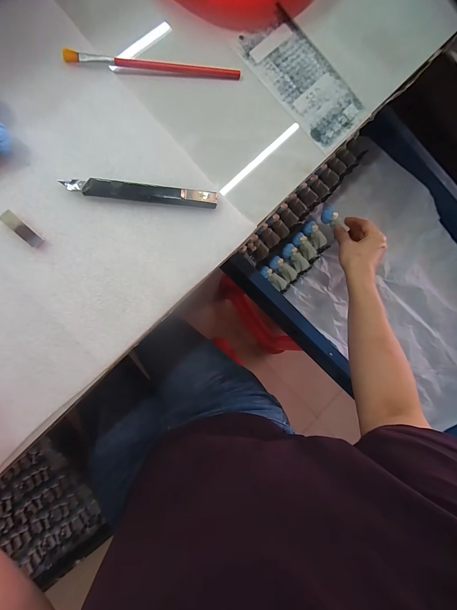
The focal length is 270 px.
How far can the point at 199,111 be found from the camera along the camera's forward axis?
0.910 feet

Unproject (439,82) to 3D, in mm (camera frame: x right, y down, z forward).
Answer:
(713, -750, 919)

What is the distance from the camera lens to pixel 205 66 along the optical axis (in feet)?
0.934

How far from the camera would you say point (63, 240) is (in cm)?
24.7

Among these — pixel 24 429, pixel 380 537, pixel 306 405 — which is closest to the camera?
pixel 380 537

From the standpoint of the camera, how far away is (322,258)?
20.56 inches

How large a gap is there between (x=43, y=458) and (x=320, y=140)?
43.94 inches

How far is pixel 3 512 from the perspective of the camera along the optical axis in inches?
33.04

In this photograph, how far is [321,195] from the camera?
0.507 m

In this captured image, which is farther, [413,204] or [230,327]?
[230,327]

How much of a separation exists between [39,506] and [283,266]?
1059mm

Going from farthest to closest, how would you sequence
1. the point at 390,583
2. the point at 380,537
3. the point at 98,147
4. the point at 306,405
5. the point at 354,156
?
the point at 306,405
the point at 354,156
the point at 98,147
the point at 380,537
the point at 390,583

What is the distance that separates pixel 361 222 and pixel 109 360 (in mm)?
422

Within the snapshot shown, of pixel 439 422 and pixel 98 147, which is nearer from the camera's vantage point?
pixel 98 147

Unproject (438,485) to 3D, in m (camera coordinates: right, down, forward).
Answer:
(0.156, 0.134, 0.202)

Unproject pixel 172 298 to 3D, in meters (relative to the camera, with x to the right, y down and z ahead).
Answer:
(-0.052, -0.007, 0.256)

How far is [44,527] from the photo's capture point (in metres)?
0.859

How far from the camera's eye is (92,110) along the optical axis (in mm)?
258

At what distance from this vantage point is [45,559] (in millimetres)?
852

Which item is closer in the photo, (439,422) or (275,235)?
(275,235)

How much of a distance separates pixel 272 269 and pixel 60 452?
0.905 m

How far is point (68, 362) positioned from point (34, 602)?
0.218 meters

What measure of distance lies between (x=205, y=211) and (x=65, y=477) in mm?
1020
